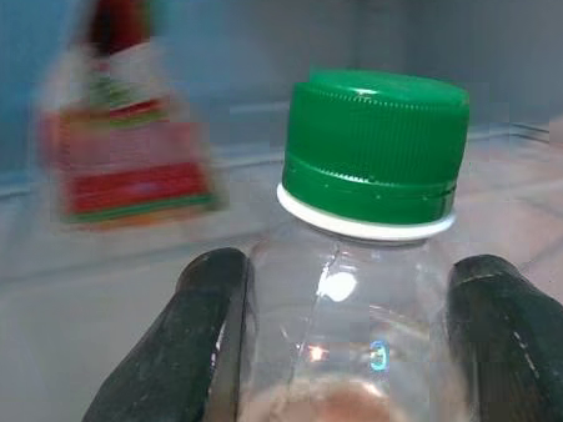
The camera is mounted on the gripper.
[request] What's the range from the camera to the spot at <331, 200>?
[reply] Around 0.076 m.
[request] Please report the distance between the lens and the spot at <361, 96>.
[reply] Somewhere near 0.069 m.
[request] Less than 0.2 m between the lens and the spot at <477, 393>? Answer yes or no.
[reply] yes
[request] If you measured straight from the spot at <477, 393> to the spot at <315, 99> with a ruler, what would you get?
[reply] It comes to 0.056 m.
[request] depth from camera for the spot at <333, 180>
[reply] That's 0.075 m.
